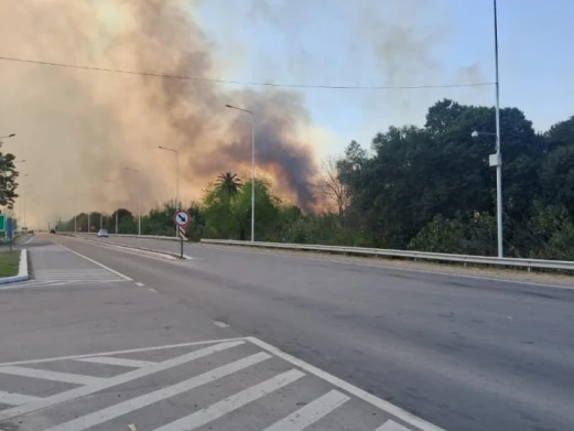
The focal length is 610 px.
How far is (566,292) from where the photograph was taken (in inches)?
627

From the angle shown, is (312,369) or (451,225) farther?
(451,225)

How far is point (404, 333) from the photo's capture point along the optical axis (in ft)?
32.3

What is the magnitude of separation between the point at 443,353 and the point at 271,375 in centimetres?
260

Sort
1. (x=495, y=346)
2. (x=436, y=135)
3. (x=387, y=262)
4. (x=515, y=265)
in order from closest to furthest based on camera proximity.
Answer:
(x=495, y=346) → (x=515, y=265) → (x=387, y=262) → (x=436, y=135)

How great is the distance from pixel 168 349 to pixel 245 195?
213 feet

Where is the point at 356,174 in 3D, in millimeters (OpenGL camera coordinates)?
(4863, 2853, -42826)

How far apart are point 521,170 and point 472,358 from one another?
3224cm

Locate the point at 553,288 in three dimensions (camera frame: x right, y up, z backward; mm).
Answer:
(7505, -2047, -17057)

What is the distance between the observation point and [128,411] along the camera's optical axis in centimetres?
580

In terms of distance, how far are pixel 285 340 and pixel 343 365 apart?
1886 mm

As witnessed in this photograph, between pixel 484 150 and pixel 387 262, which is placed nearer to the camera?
pixel 387 262

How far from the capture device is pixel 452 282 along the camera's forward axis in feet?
61.9

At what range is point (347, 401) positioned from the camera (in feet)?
19.7

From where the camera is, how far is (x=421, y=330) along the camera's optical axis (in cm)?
1014

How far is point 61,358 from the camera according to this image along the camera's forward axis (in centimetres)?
825

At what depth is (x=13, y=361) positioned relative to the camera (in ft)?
26.7

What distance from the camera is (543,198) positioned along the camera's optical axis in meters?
36.1

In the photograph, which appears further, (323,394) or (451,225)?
(451,225)

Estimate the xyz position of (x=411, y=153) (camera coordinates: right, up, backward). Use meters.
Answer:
(8.16, 4.04, -39.99)

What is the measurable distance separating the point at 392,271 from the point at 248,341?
15076 mm

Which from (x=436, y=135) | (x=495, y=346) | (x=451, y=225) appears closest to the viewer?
(x=495, y=346)

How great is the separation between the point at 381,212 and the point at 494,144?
8751 mm
